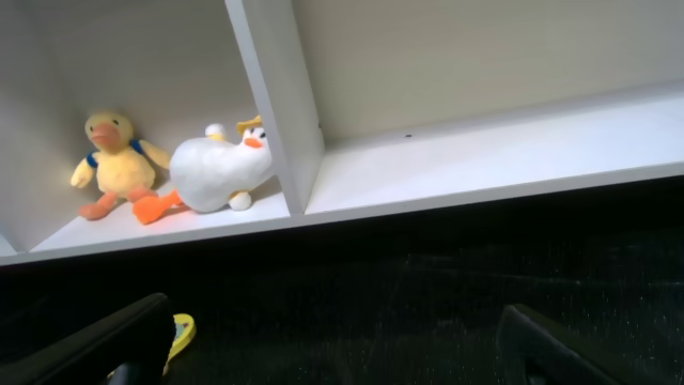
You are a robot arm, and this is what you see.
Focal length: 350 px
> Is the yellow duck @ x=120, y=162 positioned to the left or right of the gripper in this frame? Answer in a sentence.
The side of the gripper that the yellow duck @ x=120, y=162 is on is the left.
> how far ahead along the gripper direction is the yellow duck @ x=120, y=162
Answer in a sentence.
The forward offset of the yellow duck @ x=120, y=162 from the gripper's fingertips along the approach axis is 316 mm.
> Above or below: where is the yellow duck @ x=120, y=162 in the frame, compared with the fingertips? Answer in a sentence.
The yellow duck @ x=120, y=162 appears above the fingertips in the frame.
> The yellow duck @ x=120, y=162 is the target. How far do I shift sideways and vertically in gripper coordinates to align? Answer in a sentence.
Aligning the claw with the yellow duck @ x=120, y=162 in the gripper's frame takes 275 mm left and 92 mm down.
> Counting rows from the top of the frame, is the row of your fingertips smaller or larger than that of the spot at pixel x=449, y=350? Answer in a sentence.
The row number is smaller for the fingertips.
